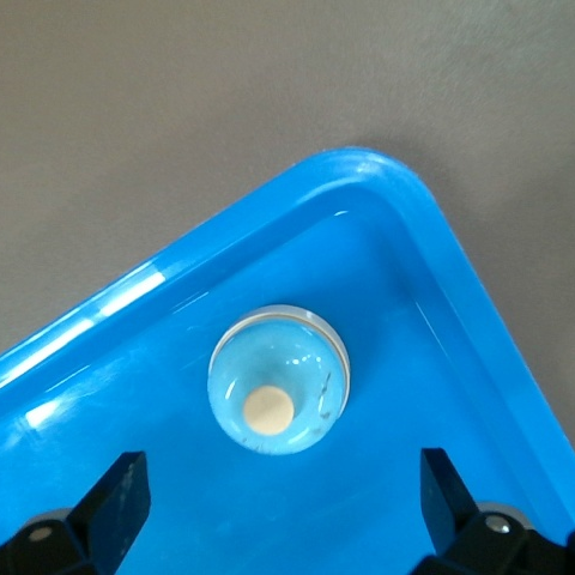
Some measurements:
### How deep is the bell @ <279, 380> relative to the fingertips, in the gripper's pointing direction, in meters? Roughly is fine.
0.02

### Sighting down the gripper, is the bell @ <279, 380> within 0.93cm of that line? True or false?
False

